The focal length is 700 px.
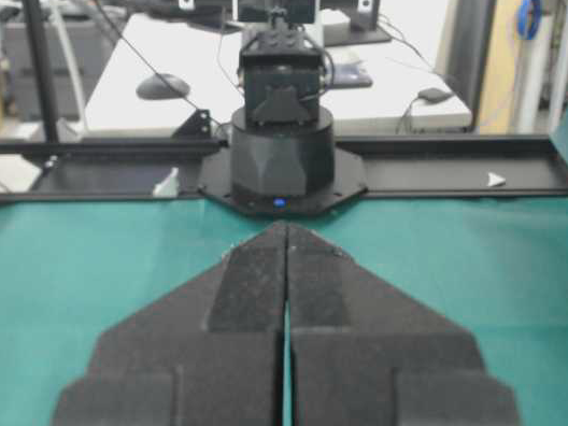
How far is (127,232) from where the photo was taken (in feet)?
2.488

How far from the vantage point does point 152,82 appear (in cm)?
118.6

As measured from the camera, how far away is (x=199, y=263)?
70.5 centimetres

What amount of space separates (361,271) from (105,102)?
3.562 ft

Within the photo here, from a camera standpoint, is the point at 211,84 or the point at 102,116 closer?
the point at 102,116

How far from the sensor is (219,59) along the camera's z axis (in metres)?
1.328

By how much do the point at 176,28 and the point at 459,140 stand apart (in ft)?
2.781

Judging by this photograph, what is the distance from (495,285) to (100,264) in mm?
390

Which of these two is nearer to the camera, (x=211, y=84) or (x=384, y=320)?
(x=384, y=320)

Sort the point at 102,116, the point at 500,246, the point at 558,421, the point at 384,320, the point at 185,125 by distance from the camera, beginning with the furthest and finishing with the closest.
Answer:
1. the point at 102,116
2. the point at 185,125
3. the point at 500,246
4. the point at 558,421
5. the point at 384,320

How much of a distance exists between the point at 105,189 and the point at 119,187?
0.056 feet

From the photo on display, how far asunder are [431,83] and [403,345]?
121.5cm

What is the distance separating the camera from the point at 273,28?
2.464 ft

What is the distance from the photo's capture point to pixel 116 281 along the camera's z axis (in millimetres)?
676

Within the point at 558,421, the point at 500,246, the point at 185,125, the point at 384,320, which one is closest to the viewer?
the point at 384,320

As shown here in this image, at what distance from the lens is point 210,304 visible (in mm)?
105

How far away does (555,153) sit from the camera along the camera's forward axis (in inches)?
37.48

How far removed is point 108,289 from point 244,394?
1.981ft

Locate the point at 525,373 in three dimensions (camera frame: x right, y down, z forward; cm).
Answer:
(19.5, 13.0, 56.3)

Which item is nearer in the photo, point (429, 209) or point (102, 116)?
point (429, 209)

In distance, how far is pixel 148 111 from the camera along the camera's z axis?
1115 millimetres

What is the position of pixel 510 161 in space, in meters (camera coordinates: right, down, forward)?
(0.301, -0.068, 0.930)

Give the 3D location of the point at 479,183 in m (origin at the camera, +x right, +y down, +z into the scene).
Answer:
(0.244, -0.037, 0.874)
